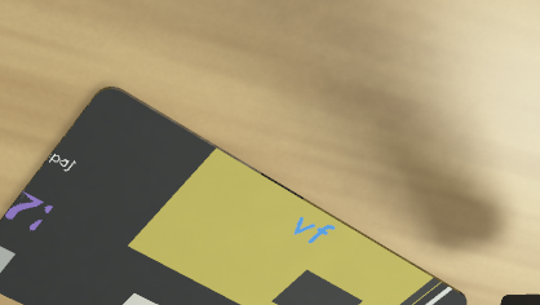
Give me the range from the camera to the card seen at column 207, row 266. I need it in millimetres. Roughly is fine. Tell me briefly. It's about 144mm away.
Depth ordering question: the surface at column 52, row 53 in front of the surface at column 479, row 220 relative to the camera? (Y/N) Y
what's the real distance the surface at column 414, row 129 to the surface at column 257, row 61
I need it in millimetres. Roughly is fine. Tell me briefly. About 30mm, straight-line.
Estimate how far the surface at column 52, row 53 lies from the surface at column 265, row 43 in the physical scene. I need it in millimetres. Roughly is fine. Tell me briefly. Just about 34mm.
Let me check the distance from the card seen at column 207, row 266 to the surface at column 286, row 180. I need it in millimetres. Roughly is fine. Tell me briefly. Estimated: 25mm.
